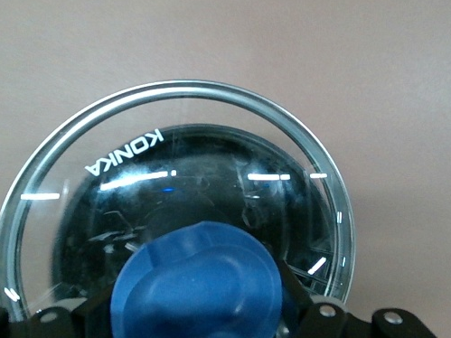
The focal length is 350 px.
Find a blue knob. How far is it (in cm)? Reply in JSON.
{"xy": [202, 290], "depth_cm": 11.5}
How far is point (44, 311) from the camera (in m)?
0.109
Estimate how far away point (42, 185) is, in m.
0.201
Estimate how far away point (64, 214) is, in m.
0.178
